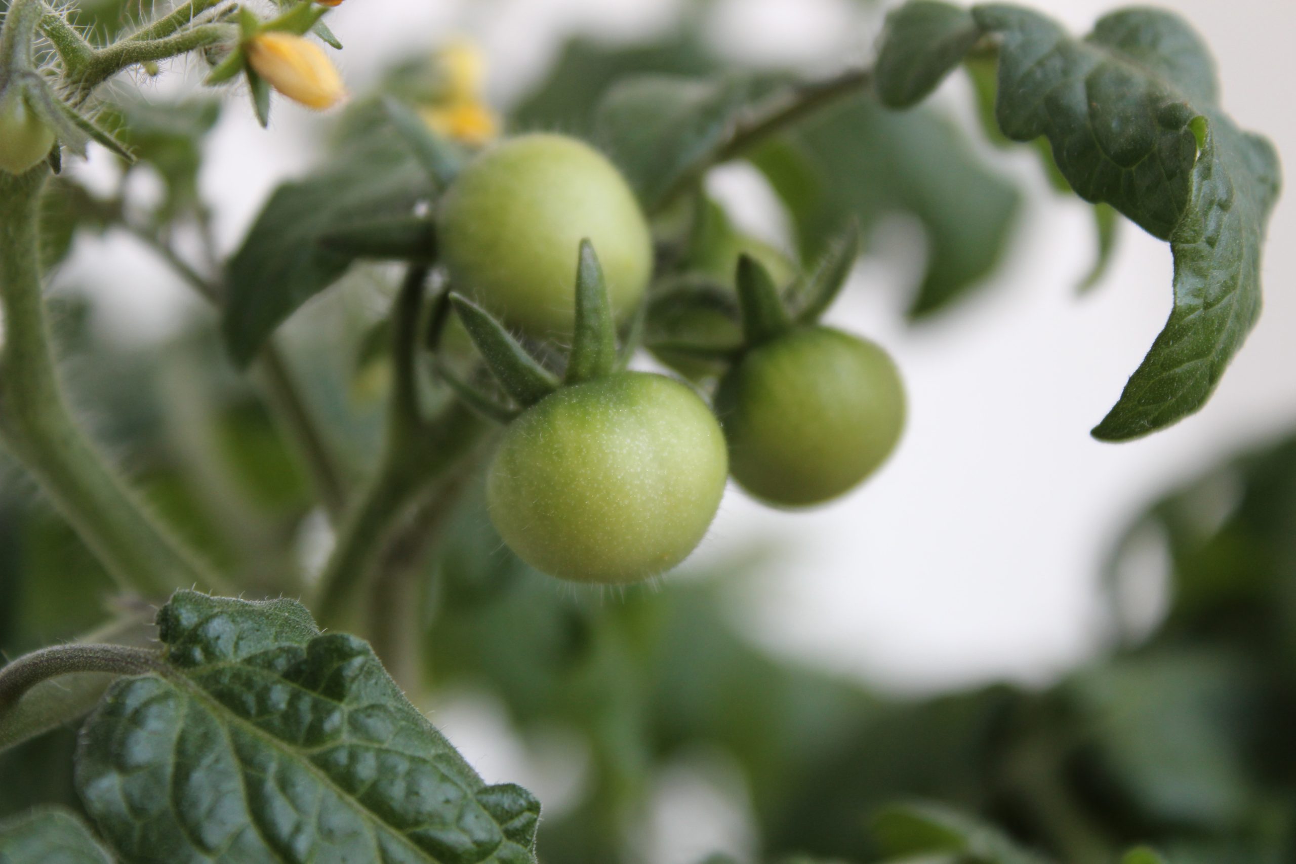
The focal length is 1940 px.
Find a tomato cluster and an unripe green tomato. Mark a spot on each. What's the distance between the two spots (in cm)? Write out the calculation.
Tomato cluster: at (617, 422), depth ≈ 16.5 cm
Unripe green tomato: at (608, 478), depth ≈ 16.5 cm
Offset across the image ≈ 0.5 cm
Depth offset = 16.5 − 16.5 = 0.0 cm
Distance = √(offset across the image² + depth offset²) = √(0.5² + 0.0²) = 0.5 cm
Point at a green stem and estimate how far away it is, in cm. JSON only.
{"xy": [396, 468], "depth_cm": 19.5}
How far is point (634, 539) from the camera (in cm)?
16.6
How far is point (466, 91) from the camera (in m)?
0.251
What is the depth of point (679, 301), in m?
0.196
